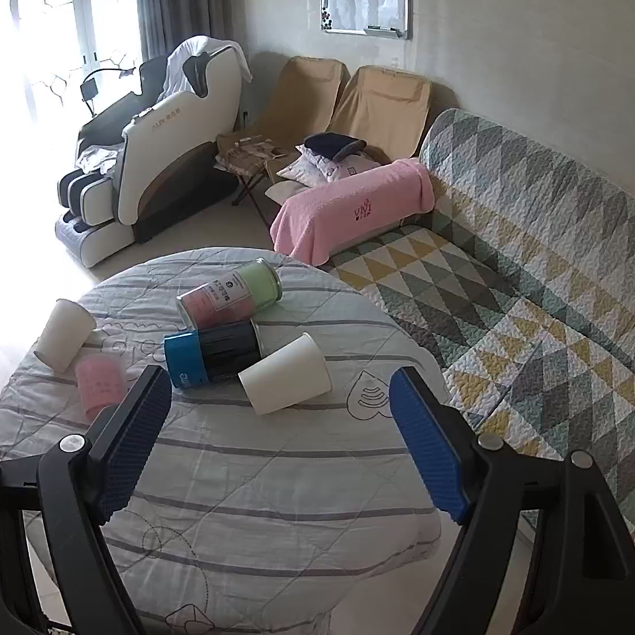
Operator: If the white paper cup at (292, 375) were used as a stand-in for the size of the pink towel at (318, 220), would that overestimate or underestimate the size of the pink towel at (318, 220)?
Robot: Underestimate.
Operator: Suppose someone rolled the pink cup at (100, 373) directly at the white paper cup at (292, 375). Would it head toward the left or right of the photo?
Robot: Right.
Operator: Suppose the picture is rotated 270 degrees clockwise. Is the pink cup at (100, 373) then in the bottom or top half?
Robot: Bottom.
